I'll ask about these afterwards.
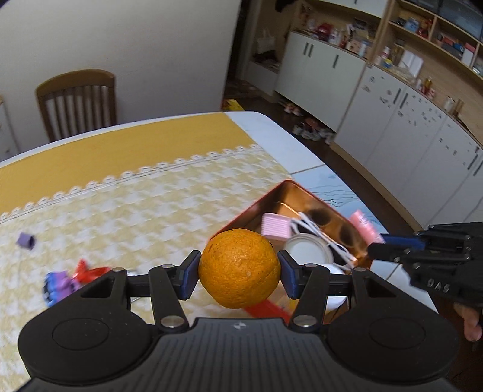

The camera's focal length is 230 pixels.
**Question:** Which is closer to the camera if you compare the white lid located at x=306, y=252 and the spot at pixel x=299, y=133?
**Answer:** The white lid located at x=306, y=252 is closer to the camera.

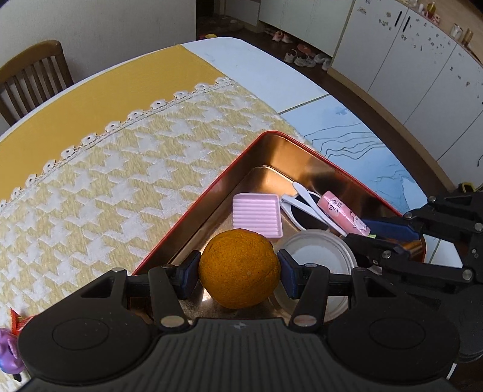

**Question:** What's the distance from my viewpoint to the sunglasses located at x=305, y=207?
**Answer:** Maybe 193 mm.

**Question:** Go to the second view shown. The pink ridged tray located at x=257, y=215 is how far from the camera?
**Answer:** Roughly 201 mm.

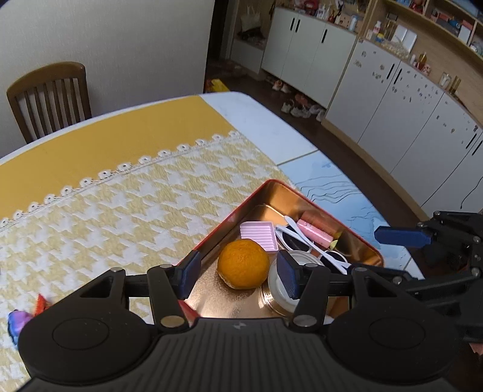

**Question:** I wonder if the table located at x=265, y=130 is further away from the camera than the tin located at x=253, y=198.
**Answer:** Yes

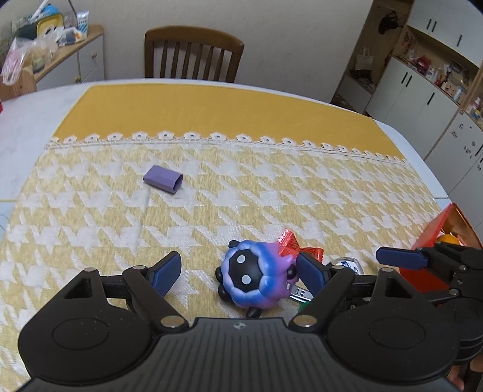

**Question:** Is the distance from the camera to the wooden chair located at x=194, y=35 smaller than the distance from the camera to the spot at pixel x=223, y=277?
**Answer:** No

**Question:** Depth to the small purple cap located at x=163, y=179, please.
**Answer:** 215 mm or so.

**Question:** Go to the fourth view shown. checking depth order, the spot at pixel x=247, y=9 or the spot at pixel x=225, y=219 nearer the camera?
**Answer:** The spot at pixel x=225, y=219 is closest.

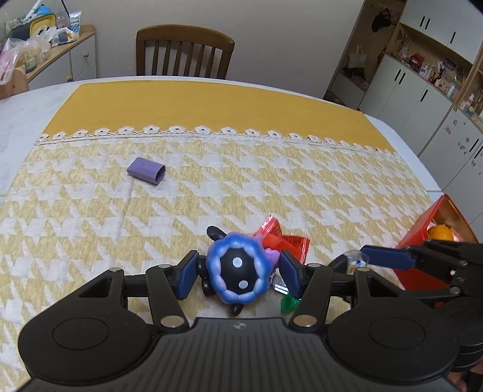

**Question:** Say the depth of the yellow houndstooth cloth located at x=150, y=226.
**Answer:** Maybe 189 mm.

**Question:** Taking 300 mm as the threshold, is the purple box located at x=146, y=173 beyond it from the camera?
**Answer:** No

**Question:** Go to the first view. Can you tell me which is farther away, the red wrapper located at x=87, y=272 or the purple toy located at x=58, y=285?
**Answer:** The farther one is the red wrapper.

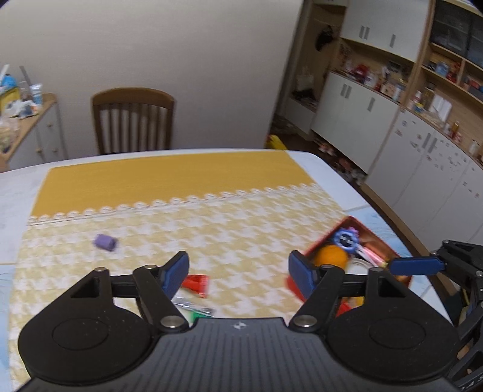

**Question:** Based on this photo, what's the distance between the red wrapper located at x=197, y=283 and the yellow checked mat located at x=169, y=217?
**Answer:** Estimated: 148 mm.

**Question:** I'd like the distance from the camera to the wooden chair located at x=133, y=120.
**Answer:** Close to 1020 mm.

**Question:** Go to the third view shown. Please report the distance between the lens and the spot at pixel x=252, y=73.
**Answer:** 2445 mm or so.

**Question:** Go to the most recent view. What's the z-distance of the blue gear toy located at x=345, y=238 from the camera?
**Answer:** It's about 358 mm away.

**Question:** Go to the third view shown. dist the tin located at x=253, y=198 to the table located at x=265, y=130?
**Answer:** My estimate is 243 mm.

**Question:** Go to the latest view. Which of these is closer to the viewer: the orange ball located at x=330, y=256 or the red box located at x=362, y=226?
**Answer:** The orange ball, it seems.

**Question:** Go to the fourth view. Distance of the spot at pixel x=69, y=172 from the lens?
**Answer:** Looks like 207 mm.

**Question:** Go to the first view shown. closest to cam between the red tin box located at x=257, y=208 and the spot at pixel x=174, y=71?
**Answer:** The nearer one is the red tin box located at x=257, y=208.

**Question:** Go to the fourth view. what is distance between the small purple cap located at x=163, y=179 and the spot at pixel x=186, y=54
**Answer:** It's about 907 mm.

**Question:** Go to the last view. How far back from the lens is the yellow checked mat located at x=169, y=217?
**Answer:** 394 mm.

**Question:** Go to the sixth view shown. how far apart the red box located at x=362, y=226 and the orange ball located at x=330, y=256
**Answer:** About 121 mm.

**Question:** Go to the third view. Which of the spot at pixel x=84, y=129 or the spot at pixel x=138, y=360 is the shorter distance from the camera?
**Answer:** The spot at pixel x=138, y=360 is nearer.

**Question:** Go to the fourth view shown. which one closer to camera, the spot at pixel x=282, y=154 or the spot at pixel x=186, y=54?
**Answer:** The spot at pixel x=282, y=154, it seems.

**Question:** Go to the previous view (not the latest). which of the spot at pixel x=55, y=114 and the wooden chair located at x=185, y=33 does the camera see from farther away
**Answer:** The wooden chair located at x=185, y=33 is further.

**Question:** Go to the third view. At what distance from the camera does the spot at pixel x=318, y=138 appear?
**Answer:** Roughly 1843 mm.

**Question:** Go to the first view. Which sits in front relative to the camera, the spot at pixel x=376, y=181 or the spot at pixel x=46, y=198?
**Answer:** That would be the spot at pixel x=46, y=198.

